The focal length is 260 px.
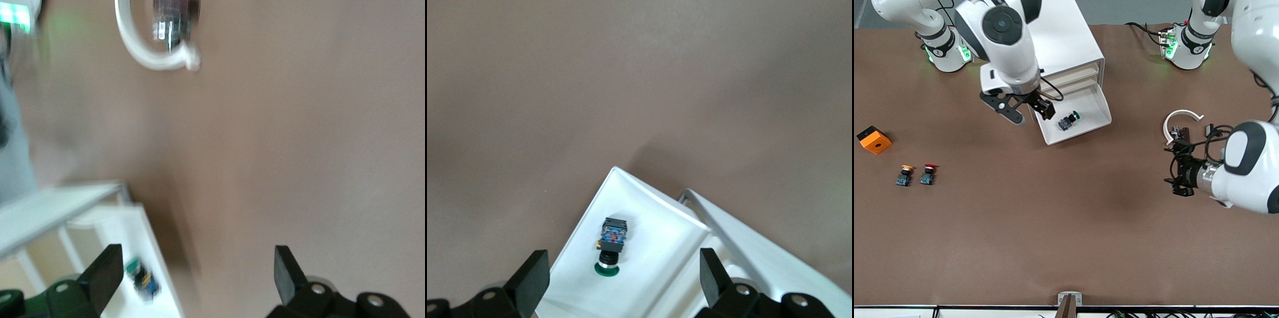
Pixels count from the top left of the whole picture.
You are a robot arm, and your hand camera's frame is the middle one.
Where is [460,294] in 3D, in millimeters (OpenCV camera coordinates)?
(-342, 255, 483)

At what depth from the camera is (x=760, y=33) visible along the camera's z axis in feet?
1.38

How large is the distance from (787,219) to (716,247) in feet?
0.90

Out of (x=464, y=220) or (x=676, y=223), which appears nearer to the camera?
(x=676, y=223)

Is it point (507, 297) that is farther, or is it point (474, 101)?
point (474, 101)

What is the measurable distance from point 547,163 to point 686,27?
323mm

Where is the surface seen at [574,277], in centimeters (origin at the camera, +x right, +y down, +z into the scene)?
(-10.5, 18.8, 40.6)

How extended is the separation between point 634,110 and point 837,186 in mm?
418

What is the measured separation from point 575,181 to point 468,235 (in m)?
0.22

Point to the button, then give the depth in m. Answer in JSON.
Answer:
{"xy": [612, 241], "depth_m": 0.365}

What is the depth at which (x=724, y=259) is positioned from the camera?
0.956ft

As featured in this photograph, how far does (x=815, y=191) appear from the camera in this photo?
0.49m

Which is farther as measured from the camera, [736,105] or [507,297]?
[736,105]

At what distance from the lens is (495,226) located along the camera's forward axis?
460 mm

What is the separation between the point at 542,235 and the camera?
47.1 centimetres

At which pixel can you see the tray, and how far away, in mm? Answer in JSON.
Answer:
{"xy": [653, 218], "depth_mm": 392}

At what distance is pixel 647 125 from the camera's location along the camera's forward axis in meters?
0.44

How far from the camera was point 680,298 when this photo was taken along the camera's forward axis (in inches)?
15.06

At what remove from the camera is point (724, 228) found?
31.9 cm
